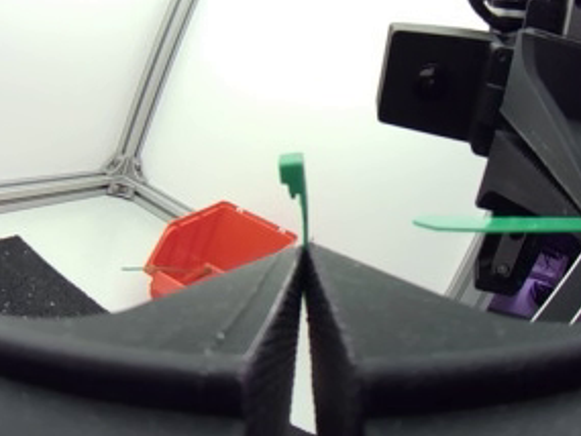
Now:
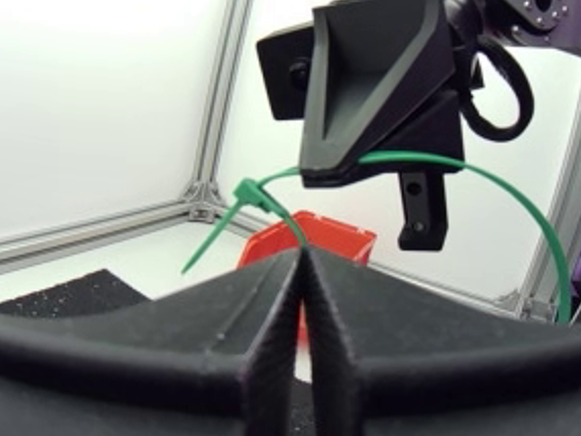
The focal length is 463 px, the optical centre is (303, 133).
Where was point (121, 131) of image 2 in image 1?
[51, 93]
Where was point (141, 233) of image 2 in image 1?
[57, 201]
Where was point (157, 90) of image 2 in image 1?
[95, 56]
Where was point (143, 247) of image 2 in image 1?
[58, 217]
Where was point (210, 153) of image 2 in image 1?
[138, 130]
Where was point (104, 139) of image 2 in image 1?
[33, 99]
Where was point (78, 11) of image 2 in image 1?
out of view
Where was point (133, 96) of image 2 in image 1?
[69, 59]
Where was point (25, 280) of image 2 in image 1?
out of view
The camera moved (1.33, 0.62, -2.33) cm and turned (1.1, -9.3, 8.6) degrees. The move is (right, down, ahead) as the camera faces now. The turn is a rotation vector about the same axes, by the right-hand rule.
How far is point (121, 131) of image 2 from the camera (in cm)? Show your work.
Same point in image 1: (51, 93)
Lens distortion: too large to triangulate
Depth: about 77.9 cm
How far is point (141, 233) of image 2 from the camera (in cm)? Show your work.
Same point in image 1: (57, 201)
Lens distortion: too large to triangulate
Depth: about 83.4 cm
